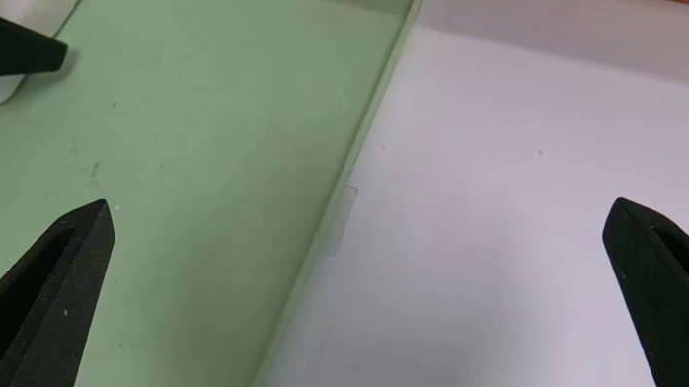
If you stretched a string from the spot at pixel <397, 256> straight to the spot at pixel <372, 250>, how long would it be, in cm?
1.0 cm
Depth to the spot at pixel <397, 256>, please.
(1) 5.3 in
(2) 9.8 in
2
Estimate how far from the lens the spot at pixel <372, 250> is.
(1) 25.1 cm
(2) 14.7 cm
1
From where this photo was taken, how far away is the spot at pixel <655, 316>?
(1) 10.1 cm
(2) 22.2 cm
1
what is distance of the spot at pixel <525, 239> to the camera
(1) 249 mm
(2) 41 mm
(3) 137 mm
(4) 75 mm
1
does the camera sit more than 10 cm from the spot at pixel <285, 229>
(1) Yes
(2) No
1
